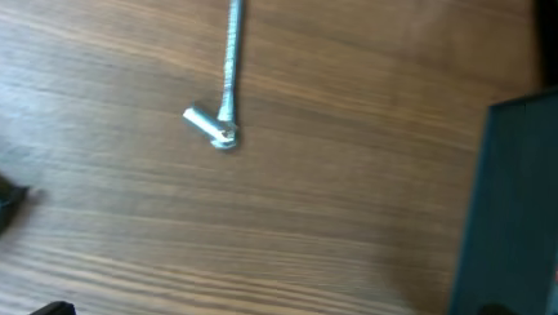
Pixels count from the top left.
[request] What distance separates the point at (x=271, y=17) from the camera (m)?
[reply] ~0.284 meters
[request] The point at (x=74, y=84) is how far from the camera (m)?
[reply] ~0.256 meters
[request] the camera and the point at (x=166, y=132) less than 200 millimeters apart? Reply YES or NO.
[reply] NO
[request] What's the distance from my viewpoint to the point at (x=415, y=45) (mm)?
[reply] ~305 millimeters
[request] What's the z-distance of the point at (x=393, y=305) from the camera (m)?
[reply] ~0.291 meters
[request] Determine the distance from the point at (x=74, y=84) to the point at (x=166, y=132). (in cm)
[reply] ~6.2 centimeters
